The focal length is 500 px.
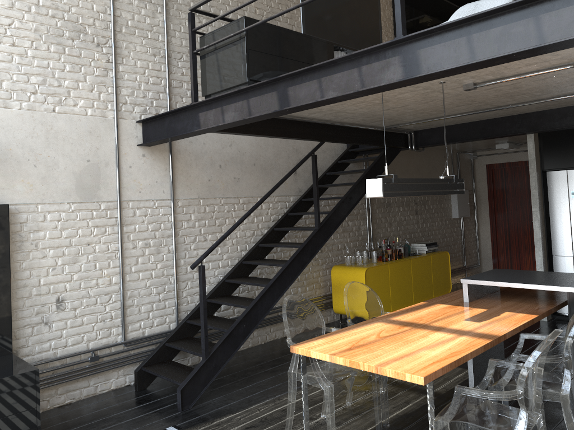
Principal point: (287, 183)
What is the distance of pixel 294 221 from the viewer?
598cm

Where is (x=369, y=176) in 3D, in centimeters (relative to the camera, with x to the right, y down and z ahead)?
(98, -7, 594)

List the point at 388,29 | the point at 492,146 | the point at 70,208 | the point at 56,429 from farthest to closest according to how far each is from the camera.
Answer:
the point at 492,146 → the point at 388,29 → the point at 70,208 → the point at 56,429

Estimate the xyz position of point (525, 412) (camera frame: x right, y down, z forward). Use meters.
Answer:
(1.13, 1.09, 2.35)

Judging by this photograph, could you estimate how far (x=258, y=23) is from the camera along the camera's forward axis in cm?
361

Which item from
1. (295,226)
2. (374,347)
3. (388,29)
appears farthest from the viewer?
(388,29)

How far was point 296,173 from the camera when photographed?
6389 millimetres

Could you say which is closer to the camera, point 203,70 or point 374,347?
point 374,347

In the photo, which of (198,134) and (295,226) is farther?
(295,226)

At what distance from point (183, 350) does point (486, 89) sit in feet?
11.3

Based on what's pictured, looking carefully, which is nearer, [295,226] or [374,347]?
[374,347]

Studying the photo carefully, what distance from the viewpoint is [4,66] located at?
4065mm

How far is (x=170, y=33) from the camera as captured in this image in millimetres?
5193

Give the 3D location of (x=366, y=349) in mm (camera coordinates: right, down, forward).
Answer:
(470, 983, 2920)

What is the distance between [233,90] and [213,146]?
5.88ft

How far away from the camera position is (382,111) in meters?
4.87

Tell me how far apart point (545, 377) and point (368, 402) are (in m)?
1.41

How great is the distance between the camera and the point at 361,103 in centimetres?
443

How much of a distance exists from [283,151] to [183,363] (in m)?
2.73

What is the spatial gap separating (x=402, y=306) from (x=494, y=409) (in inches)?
162

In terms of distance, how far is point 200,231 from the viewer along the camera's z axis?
5297 mm

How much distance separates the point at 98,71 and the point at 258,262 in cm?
244

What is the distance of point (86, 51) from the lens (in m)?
4.55
